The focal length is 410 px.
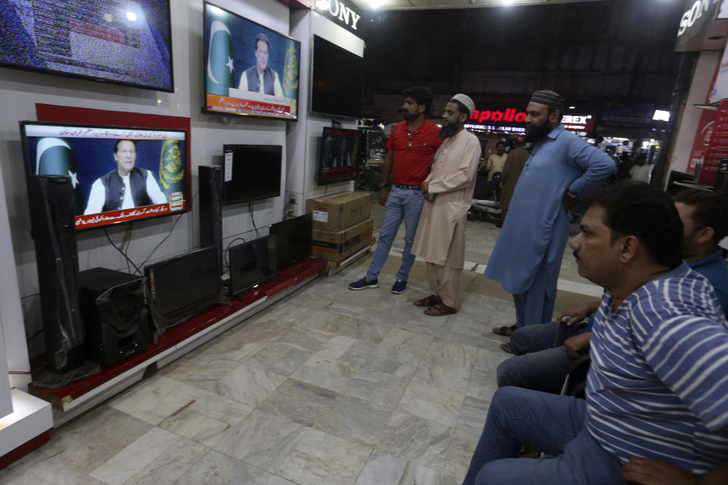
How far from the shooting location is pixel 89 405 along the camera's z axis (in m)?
2.04

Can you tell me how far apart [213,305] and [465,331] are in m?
1.93

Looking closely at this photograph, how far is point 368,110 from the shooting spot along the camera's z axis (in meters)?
16.6

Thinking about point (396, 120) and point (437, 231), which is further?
point (396, 120)

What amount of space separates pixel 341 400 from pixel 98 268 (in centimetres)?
153

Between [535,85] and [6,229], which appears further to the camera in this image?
[535,85]

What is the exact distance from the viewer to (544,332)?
6.24 feet

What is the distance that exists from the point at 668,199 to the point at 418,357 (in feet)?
6.59

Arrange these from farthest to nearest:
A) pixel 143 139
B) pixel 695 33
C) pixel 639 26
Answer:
pixel 639 26, pixel 695 33, pixel 143 139

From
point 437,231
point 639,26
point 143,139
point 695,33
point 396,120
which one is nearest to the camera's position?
point 143,139

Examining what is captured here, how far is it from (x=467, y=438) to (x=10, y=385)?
2048 mm

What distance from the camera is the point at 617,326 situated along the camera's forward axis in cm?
100

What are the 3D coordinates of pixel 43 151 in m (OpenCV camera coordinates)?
(-1.50, -0.43, 1.91)

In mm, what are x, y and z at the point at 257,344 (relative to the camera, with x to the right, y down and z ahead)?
(-733, 702, 2803)

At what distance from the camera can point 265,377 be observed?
242 centimetres

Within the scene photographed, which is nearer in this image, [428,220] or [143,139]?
[143,139]

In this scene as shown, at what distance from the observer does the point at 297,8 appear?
153 inches

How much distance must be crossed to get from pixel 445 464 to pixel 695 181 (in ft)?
11.6

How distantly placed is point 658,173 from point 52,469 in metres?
7.44

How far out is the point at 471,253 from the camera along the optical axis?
18.3 feet

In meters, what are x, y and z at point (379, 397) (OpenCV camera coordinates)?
(0.09, 0.88, 2.31)

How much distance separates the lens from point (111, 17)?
2.12 meters

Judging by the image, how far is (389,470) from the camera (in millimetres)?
1793
